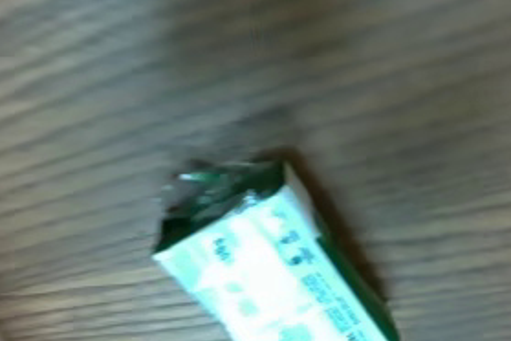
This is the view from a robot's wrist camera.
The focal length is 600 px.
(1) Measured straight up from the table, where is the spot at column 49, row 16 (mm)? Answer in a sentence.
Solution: Its height is 0 millimeters.
